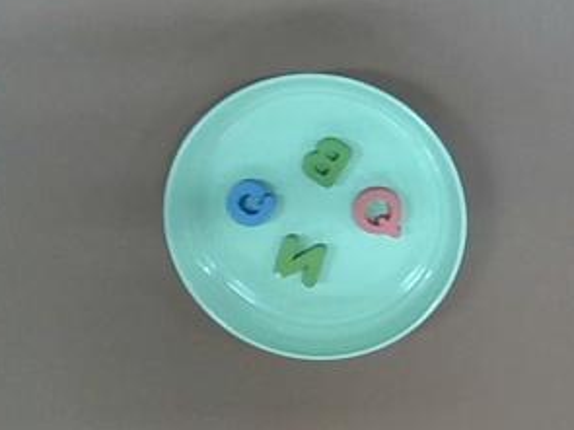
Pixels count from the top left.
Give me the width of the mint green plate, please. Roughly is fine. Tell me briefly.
In reality, the mint green plate is 198 mm wide.
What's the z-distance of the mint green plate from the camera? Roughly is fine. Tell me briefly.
In this image, the depth of the mint green plate is roughly 525 mm.
